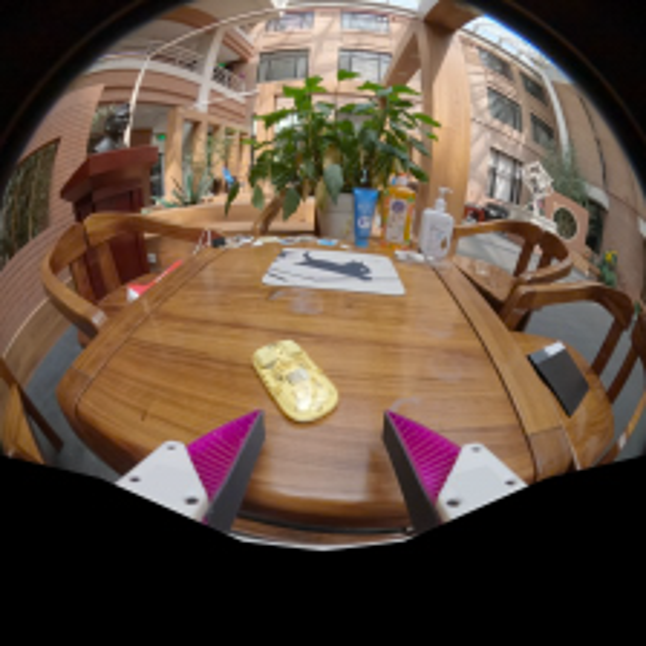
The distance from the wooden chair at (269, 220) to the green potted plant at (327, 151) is 0.41 meters.
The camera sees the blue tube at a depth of 0.59 meters.
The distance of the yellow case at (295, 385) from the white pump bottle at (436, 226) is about 0.58 meters.
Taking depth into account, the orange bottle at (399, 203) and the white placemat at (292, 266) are 0.33 meters apart.
